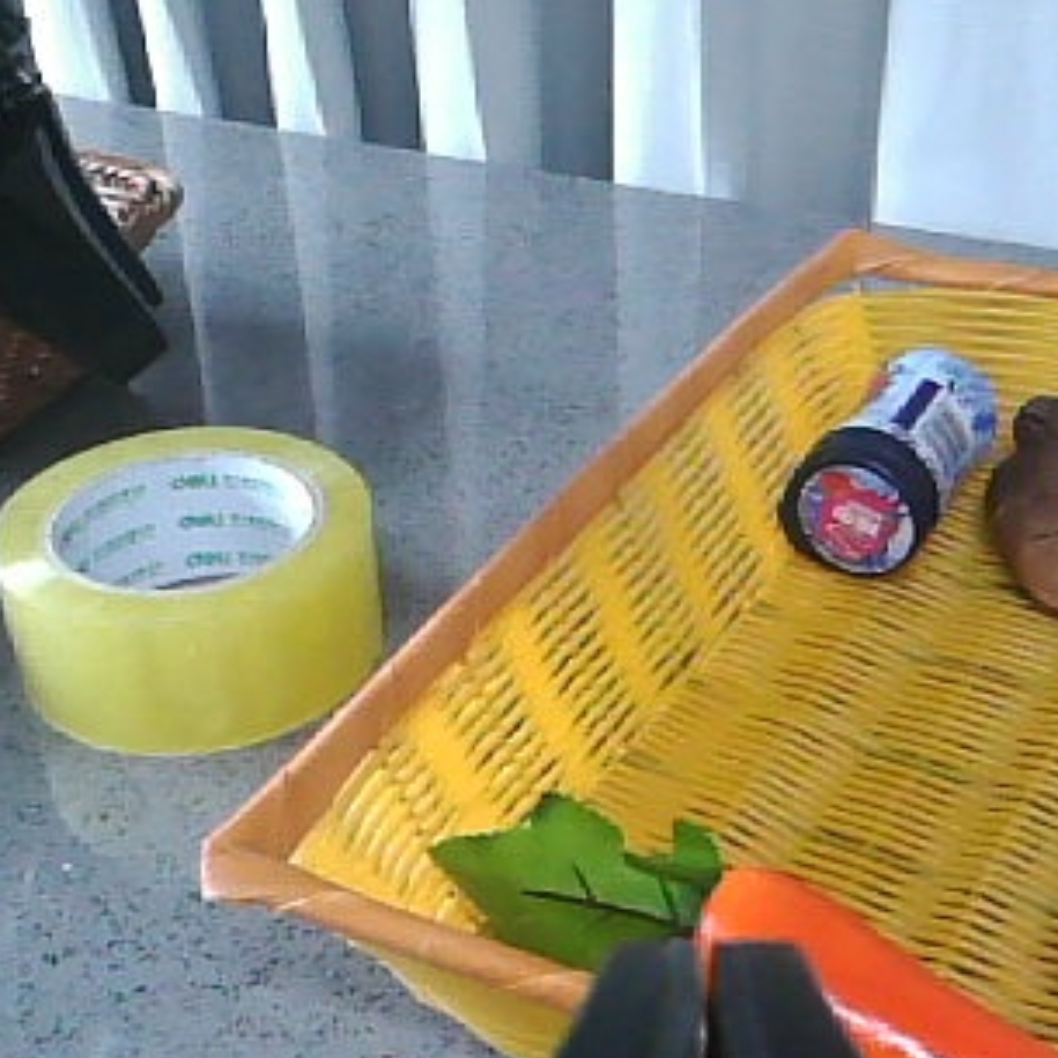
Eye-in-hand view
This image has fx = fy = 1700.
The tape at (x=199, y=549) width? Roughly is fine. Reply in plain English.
108 mm or so.
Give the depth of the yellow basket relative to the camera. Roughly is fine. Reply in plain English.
The yellow basket sits about 506 mm away.
